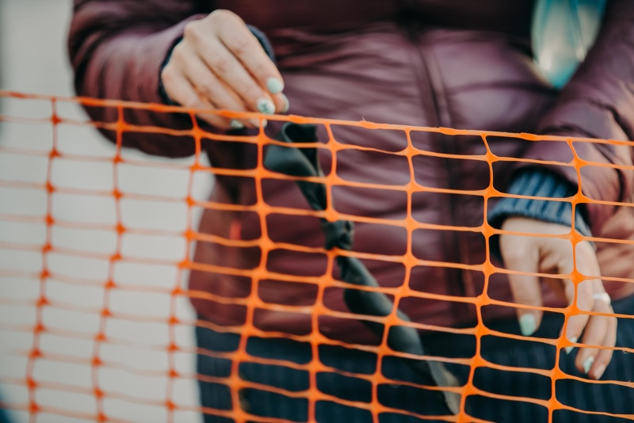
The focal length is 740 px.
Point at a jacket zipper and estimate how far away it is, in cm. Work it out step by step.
Position in the image: (447, 146)
Endpoints: (418, 40), (466, 320)
Apparent span = √((466 − 418)² + (320 − 40)²) = 284 px
Real span ≈ 25.4 cm
Distance from the camera = focal length × real span ÷ apparent span = 740 × 25.4 ÷ 284 = 66.2 cm
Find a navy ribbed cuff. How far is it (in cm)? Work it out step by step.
Position in the image: (537, 206)
Endpoints: (490, 210), (582, 205)
Apparent span = √((582 − 490)² + (210 − 205)²) = 92 px
Real span ≈ 7.4 cm
Distance from the camera = focal length × real span ÷ apparent span = 740 × 7.4 ÷ 92 = 59.5 cm
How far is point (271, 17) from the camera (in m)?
0.668
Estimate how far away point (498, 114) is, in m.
0.658
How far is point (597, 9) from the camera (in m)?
0.664
